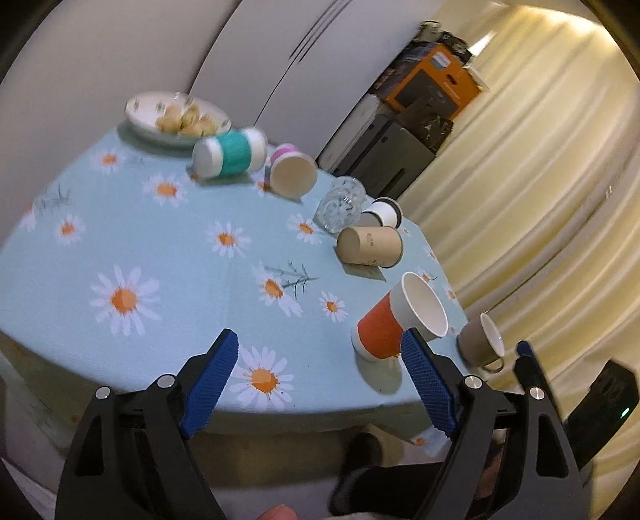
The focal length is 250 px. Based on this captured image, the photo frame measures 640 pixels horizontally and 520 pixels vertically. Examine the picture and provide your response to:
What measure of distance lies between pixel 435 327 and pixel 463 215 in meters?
1.10

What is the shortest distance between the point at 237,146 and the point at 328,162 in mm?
1385

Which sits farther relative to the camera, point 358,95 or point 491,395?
point 358,95

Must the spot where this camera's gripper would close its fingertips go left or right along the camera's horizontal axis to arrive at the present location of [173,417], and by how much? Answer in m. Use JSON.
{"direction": "left", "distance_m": 0.042}

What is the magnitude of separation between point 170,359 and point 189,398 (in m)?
0.12

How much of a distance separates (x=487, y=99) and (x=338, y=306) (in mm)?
1535

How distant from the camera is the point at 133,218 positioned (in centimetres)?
19.7

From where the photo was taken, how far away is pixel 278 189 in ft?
1.22

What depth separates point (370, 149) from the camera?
1220mm

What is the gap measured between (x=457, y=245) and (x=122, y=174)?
127.9 cm

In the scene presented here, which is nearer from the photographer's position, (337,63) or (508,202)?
(508,202)

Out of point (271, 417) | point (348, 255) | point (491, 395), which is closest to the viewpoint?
point (491, 395)

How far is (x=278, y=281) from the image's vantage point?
26.7cm

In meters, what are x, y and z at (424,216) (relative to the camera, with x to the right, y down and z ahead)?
(0.574, -0.287, 1.275)

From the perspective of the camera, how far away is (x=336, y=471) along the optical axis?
0.51 metres

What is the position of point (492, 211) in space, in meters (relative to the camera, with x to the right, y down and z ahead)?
(0.809, -0.269, 0.945)

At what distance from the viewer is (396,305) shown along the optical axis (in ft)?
0.73

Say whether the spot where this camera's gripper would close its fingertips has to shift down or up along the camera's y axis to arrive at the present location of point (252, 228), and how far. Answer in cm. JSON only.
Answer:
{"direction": "up", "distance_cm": 8.4}

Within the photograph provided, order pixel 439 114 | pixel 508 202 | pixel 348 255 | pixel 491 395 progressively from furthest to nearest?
1. pixel 439 114
2. pixel 508 202
3. pixel 348 255
4. pixel 491 395

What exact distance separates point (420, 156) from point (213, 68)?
1.32 meters

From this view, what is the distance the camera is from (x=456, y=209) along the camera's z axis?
3.674ft

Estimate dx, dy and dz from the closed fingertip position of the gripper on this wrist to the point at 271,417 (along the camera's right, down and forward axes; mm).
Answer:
(-40, 87, 43)

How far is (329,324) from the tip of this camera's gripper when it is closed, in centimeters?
14.2

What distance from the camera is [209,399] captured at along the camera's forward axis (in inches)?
2.90

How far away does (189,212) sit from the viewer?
0.817 feet

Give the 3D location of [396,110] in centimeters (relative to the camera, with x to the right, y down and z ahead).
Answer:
(43.5, -90.7, 116.7)

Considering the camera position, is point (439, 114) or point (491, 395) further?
point (439, 114)
